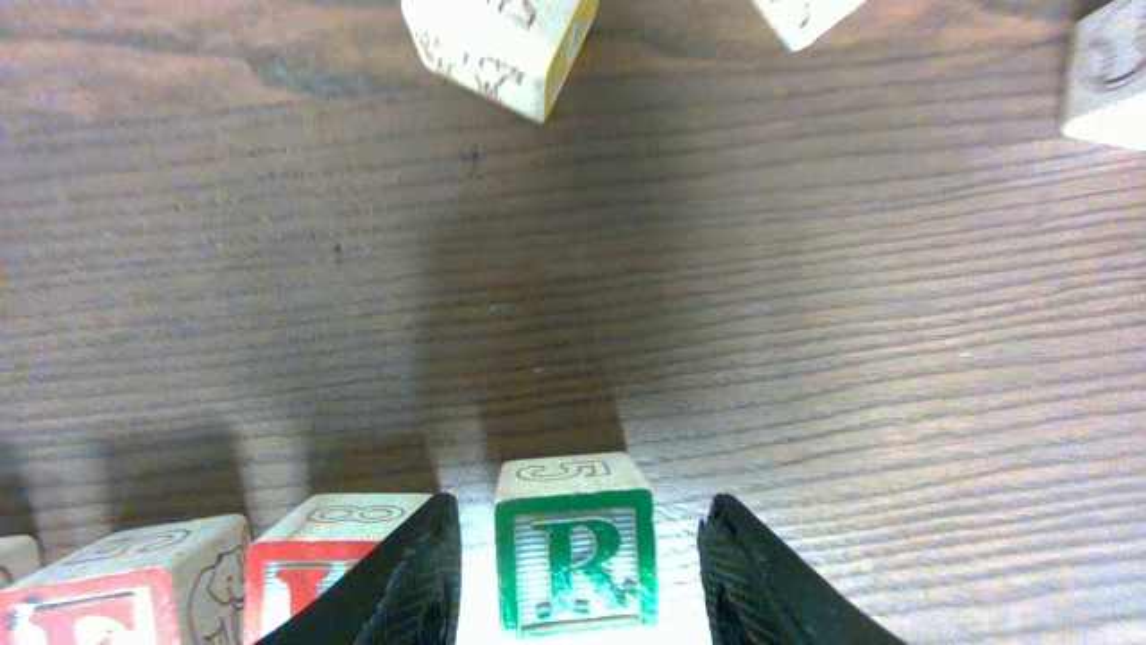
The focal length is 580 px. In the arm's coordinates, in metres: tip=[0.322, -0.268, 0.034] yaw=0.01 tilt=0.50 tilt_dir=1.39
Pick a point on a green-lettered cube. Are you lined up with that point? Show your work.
Green-lettered cube: pixel (575, 500)
Going straight down, the gripper lands at: (565, 507)
Error right in the image: about 0.002 m
Error up in the image: about 0.001 m
Image right, in the arm's axes = (cos(yaw), sin(yaw)) = (cos(0.01), sin(0.01)) = (1.000, 0.010)
Image up, in the arm's axes = (-sin(yaw), cos(yaw)) = (-0.010, 1.000)
Move = error right * image right + error up * image up = 0.002 * (1.000, 0.010) + 0.001 * (-0.010, 1.000) = (0.002, 0.001) m
New position = tip + move = (0.322, -0.268) + (0.002, 0.001) = (0.324, -0.267) m
Distance to move = sqrt(0.002^2 + 0.001^2) = 0.002 m
Lined up (within 0.02 m)? 0.002 < 0.02, so yes
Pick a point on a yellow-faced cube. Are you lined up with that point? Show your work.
Yellow-faced cube: pixel (498, 45)
Going straight down, the gripper lands at: (565, 507)
Error right in the image: about -0.013 m
Error up in the image: about 0.084 m
Image right, in the arm's axes = (cos(yaw), sin(yaw)) = (cos(0.01), sin(0.01)) = (1.000, 0.010)
Image up, in the arm's axes = (-sin(yaw), cos(yaw)) = (-0.010, 1.000)
Move = error right * image right + error up * image up = -0.013 * (1.000, 0.010) + 0.084 * (-0.010, 1.000) = (-0.014, 0.084) m
New position = tip + move = (0.322, -0.268) + (-0.014, 0.084) = (0.308, -0.184) m
Distance to move = sqrt((-0.014)^2 + 0.084^2) = 0.085 m
Lined up (within 0.02 m)? 0.085 >= 0.02, so no
